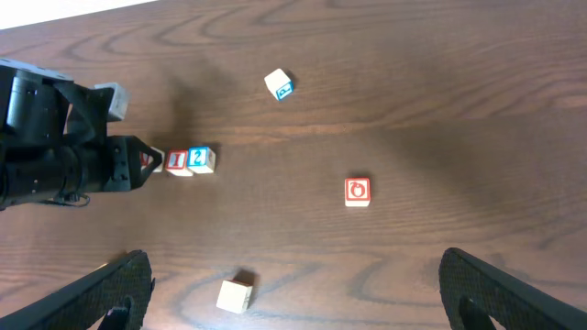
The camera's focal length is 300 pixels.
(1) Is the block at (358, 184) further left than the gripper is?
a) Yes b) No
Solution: b)
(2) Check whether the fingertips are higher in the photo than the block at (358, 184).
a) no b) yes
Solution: a)
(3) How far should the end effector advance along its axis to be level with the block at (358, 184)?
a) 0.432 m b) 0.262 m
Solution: b)
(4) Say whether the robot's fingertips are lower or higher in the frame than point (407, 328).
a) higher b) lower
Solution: a)
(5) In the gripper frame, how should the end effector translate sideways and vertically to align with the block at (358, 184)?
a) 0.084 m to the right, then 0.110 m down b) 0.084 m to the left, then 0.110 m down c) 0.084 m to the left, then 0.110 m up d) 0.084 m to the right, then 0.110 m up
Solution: a)
